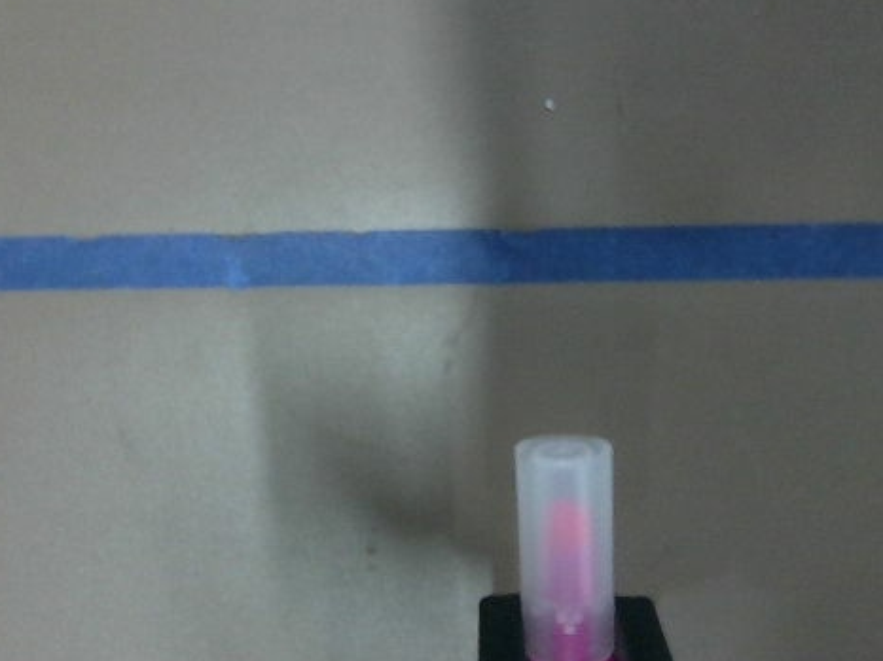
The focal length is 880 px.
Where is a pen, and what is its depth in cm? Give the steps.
Location: (561, 470)
Edge pixels: (524, 612), (613, 611)
Size in the image = sqrt((613 - 524)^2 + (612 - 611)^2) = 89 px
Actual size: about 1.4 cm
Distance from the camera = focal length * actual size / size in the image = 880 * 1.4 / 89 = 13.8 cm
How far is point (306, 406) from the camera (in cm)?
16.6
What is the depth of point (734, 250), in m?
0.160
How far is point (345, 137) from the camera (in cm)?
15.8
